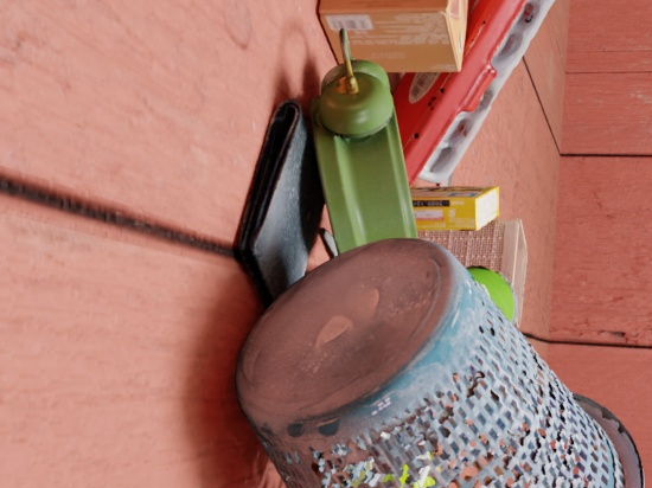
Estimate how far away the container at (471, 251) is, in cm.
109.8
